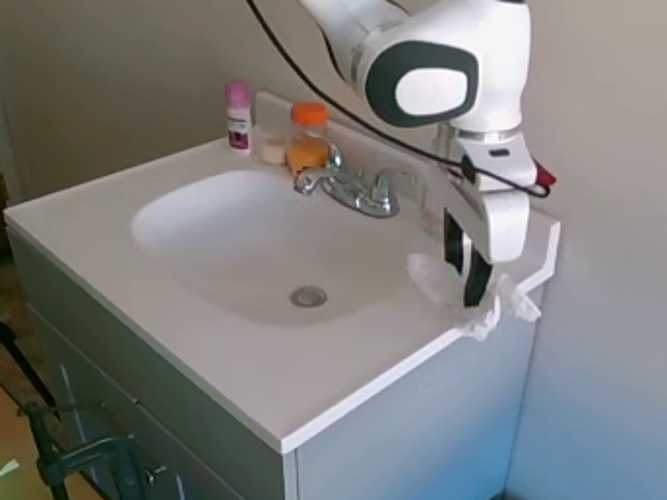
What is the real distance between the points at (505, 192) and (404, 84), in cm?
15.0
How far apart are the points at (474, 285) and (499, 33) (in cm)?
27.9
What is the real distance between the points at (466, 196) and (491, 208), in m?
0.074
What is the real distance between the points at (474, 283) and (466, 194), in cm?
10.3
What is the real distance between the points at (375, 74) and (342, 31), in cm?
10.7
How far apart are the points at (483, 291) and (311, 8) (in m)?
0.358
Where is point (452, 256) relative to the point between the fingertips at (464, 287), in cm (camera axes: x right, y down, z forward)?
-1.3, -3.8, 0.9
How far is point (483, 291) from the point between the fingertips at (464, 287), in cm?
4.7
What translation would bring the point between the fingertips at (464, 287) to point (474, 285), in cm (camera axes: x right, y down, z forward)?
0.5, -0.1, -5.5
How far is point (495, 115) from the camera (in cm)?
75.7
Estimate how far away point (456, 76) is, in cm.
70.5
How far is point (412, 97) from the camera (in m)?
0.706
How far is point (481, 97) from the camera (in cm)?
74.3
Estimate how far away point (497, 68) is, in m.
0.727
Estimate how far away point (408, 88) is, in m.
0.700
